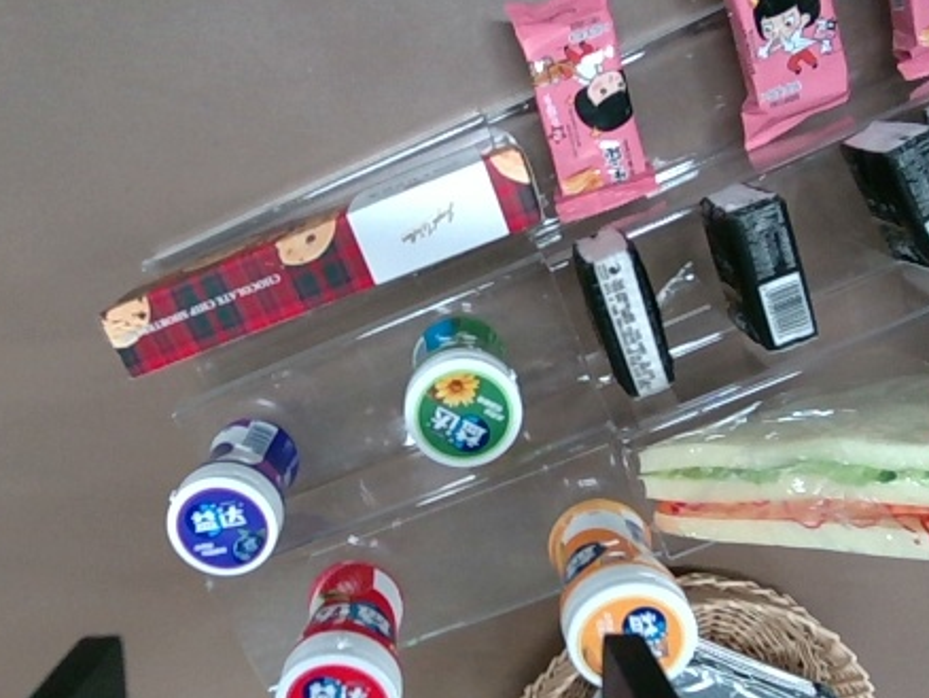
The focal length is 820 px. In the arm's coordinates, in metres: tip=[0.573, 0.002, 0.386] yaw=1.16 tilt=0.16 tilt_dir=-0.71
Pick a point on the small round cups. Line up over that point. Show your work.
Small round cups: at (340, 684)
Spot straight below the gripper: (436, 285)
Error right in the image ≈ -0.038 m
Error up in the image ≈ -0.136 m
Image right, in the arm's axes = (cos(yaw), sin(yaw)) = (cos(1.16), sin(1.16)) = (0.399, 0.917)
Image up, in the arm's axes = (-sin(yaw), cos(yaw)) = (-0.917, 0.399)
Move = error right * image right + error up * image up = -0.038 * (0.399, 0.917) + (-0.136) * (-0.917, 0.399) = (0.110, -0.089) m
Target = tip + move = (0.573, 0.002) + (0.110, -0.089) = (0.683, -0.087) m
Length of the move = sqrt(0.110^2 + (-0.089)^2) = 0.141 m
Lined up already (within 0.02 m)? 0.141 >= 0.02, so no
